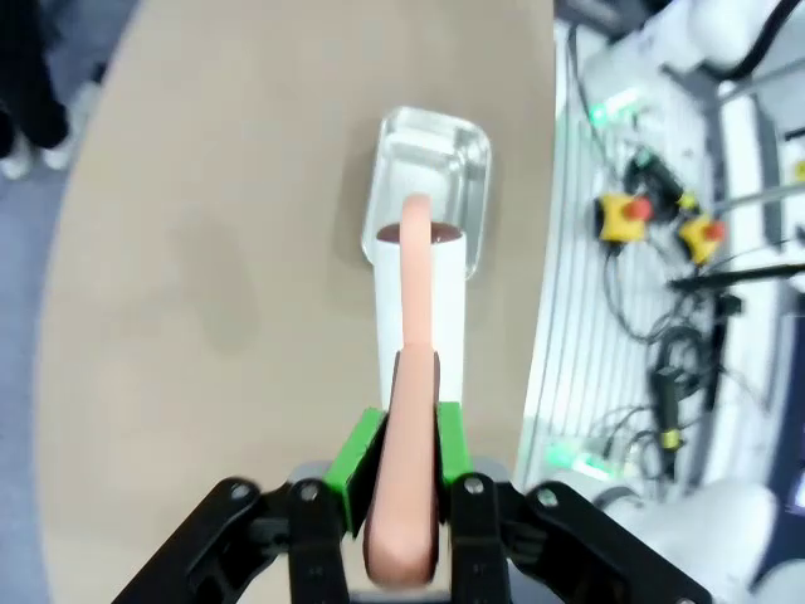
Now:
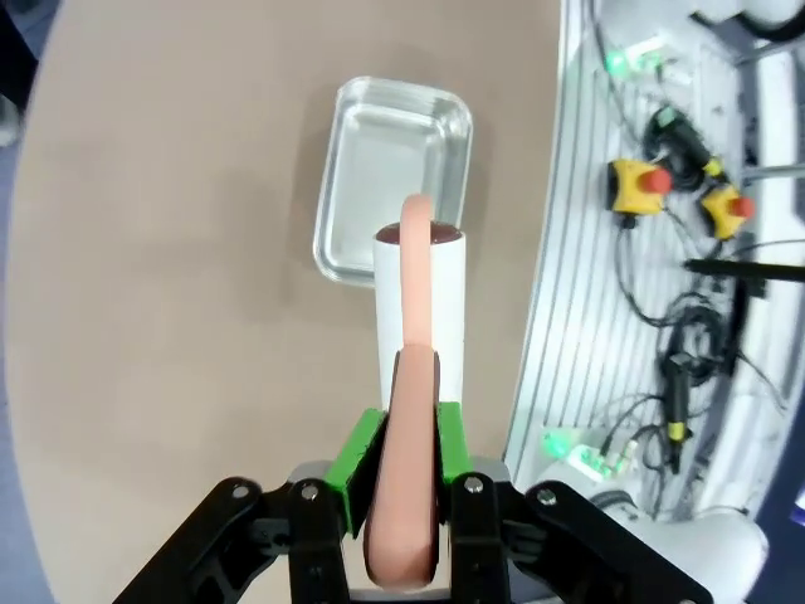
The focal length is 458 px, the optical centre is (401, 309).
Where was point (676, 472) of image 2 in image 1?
[672, 481]
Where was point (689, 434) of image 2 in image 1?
[682, 443]
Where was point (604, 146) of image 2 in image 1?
[590, 185]
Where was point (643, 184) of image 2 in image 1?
[626, 213]
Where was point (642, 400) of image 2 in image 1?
[636, 410]
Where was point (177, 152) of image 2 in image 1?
[240, 166]
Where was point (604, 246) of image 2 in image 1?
[593, 271]
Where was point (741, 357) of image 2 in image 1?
[723, 372]
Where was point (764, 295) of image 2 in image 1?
[740, 313]
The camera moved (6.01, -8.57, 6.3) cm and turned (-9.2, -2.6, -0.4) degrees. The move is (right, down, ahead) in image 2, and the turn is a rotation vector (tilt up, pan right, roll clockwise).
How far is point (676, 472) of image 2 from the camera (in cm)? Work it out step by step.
Match in image 1: (672, 481)
Lens distortion: too large to triangulate
Depth: about 74.2 cm
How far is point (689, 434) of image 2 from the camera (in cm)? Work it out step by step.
Match in image 1: (682, 443)
Lens distortion: too large to triangulate
Depth: about 71.6 cm
